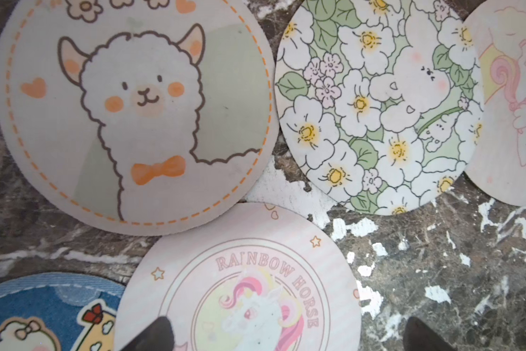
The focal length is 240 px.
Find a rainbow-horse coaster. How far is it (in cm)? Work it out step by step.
Pixel: (248, 272)
Edges: (121, 304), (358, 304)
Apparent span = 358 - 121 = 237 px
Real span ~ 17.3 cm
Depth = focal length * real span / apparent span = 240 * 17.3 / 237 = 17.5 cm
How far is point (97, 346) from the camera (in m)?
0.161
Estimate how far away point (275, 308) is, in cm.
18.1
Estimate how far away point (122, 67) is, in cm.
15.9
